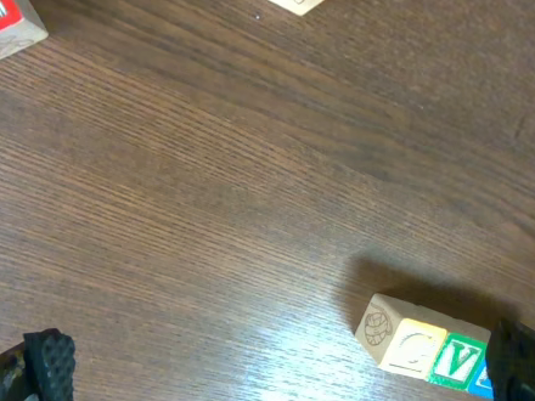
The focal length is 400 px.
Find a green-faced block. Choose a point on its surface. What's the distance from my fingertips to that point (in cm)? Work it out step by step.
Where the fingertips would meet: at (264, 349), depth ≈ 9.5 cm
Green-faced block: at (460, 359), depth ≈ 21.0 cm
Forward = object depth - fingertip depth = 21.0 - 9.5 = 11.5 cm
Right of the fingertips ≈ 10.4 cm
Down from the fingertips ≈ 4.6 cm
Straight-line distance = sqrt(forward^2 + right^2 + down^2) = sqrt(11.5^2 + 10.4^2 + 4.6^2) = 16.2 cm
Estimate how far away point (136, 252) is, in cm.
18.7
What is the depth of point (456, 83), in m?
0.206
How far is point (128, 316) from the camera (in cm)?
19.3
